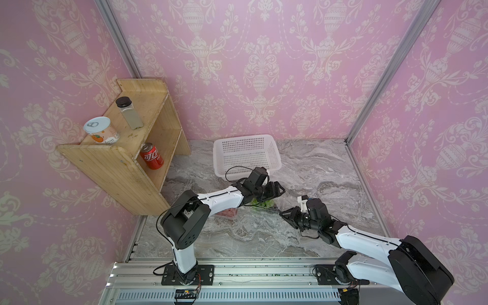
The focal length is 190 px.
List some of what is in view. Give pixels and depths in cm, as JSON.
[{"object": "red grape bunch", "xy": [231, 212], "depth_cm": 85.9}, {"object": "green grape bunch", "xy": [269, 203], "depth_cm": 89.4}, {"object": "clear plastic clamshell container", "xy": [230, 210], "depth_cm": 86.5}, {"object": "red cola can", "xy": [154, 160], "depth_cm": 77.3}, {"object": "white plastic basket", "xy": [233, 157], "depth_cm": 113.7}]
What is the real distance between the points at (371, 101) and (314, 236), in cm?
78.4
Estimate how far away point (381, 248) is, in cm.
48.1
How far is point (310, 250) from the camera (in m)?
0.81
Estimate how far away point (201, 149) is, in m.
1.19
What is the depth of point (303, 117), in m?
1.12
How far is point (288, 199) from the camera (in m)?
0.97
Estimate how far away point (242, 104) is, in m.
1.05
